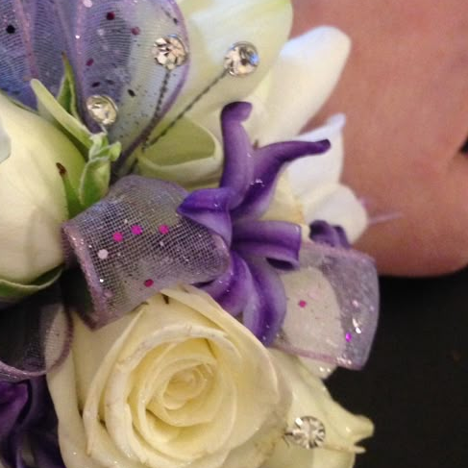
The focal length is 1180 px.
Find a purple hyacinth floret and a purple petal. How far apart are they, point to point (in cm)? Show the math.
Purple hyacinth floret: pixel (247, 228), depth ≈ 21.5 cm
Purple petal: pixel (236, 151), depth ≈ 21.3 cm
Gap across the image ≈ 1.4 cm
Depth gap = 21.5 − 21.3 = 0.2 cm
Total distance = √(gap across the image² + depth gap²) = √(1.4² + 0.2²) = 1.4 cm
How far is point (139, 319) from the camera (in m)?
0.203
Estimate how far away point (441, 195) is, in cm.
34.5
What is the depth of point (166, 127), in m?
0.231
